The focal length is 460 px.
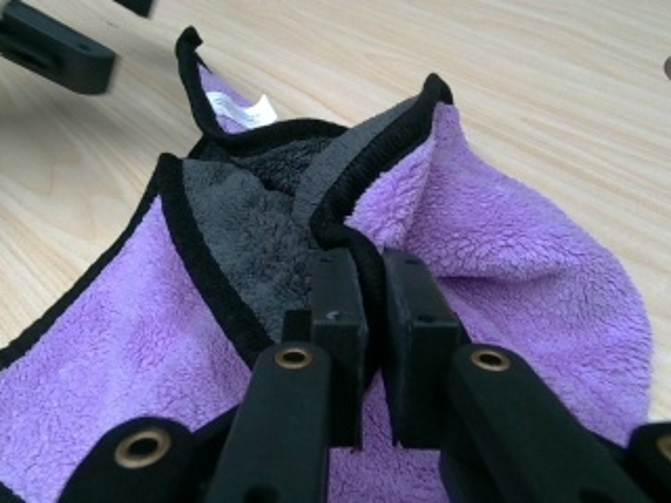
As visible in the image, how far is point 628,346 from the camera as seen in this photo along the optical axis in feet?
0.442

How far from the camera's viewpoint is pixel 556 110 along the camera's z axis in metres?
0.235

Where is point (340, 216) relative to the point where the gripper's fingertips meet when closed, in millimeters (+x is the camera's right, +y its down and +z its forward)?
(-4, -16, 20)

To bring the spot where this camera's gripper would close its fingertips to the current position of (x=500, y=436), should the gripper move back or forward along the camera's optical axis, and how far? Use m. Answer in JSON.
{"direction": "back", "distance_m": 0.060}

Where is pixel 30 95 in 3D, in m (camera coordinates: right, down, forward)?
(-0.182, -0.093, 0.264)

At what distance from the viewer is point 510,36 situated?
27.8 centimetres

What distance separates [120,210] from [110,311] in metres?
0.056

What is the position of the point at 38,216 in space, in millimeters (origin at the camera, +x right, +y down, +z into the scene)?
(-138, -16, 206)

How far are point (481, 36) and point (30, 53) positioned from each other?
0.239 metres

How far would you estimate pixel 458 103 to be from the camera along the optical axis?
0.791ft

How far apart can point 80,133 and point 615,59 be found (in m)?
0.298

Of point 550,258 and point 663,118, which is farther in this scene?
point 663,118

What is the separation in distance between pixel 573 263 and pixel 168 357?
0.423 ft

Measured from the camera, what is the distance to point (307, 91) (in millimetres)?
254

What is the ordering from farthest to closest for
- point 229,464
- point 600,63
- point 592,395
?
1. point 600,63
2. point 592,395
3. point 229,464

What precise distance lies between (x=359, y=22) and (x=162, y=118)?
0.144 m

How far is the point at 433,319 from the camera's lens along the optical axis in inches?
2.90

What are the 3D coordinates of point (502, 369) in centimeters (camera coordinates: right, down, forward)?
(2.4, 1.7, 6.7)

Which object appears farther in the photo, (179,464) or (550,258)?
(550,258)

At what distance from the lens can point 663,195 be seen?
0.198m

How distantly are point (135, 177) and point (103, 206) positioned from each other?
21mm

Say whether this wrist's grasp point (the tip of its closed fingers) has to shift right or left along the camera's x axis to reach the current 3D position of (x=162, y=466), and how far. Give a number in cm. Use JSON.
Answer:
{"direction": "left", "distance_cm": 2.5}

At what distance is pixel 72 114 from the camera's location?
9.88 inches

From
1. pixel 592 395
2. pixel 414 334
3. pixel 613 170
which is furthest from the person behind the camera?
pixel 613 170

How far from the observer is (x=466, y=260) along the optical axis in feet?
0.467

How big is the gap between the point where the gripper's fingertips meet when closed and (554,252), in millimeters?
63

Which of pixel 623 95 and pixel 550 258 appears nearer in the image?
pixel 550 258
